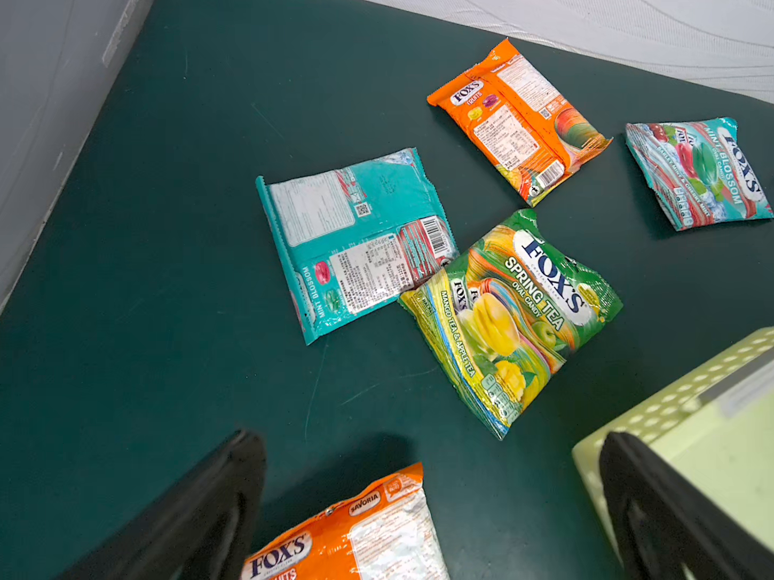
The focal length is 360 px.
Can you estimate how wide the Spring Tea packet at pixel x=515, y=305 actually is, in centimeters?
15.2
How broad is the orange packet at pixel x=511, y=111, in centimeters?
16.2
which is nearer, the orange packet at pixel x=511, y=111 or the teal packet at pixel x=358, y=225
teal packet
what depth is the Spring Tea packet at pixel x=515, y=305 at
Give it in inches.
12.4
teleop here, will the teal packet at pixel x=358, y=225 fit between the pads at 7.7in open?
Yes
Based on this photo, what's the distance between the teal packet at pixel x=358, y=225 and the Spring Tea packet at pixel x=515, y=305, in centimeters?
15.1
